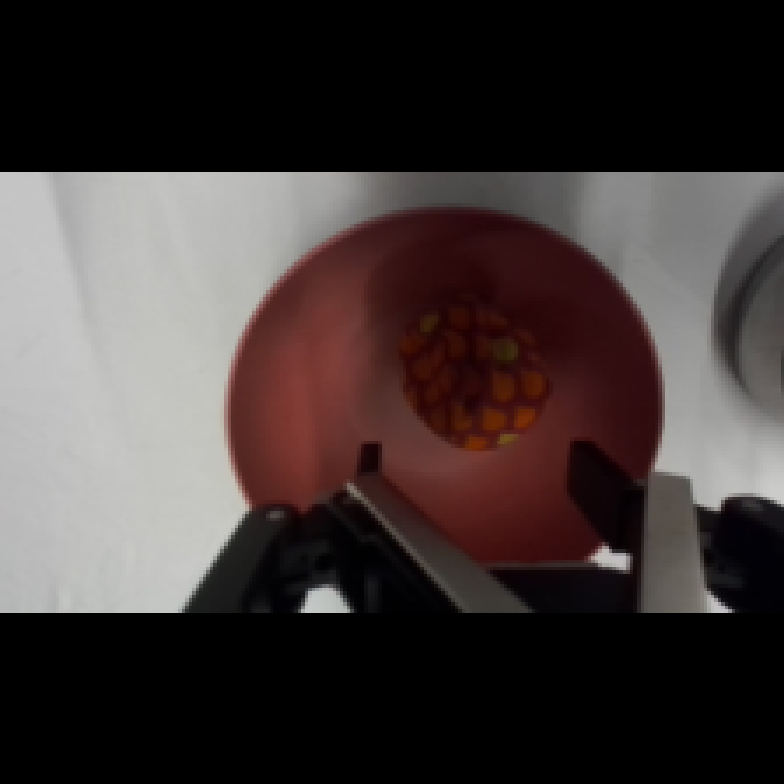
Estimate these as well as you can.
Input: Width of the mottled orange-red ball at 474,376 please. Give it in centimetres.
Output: about 7.3 centimetres
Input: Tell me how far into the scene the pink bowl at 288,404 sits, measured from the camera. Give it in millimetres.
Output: about 203 millimetres
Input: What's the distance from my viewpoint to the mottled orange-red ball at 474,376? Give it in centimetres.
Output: about 20.5 centimetres
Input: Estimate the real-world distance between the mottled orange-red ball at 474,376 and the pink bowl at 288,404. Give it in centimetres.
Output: about 9.0 centimetres
